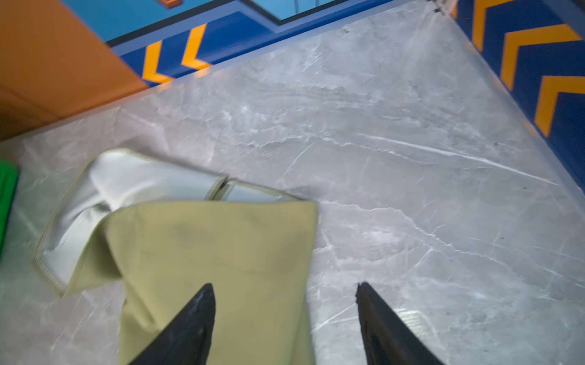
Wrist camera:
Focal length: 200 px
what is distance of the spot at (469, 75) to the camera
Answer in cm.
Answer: 29.9
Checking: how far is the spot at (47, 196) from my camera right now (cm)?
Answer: 35.5
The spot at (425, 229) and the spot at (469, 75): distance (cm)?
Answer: 22.7
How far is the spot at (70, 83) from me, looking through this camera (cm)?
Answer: 37.8
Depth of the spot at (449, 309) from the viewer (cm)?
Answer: 22.2
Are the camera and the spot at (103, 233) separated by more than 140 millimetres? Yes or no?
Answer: Yes.
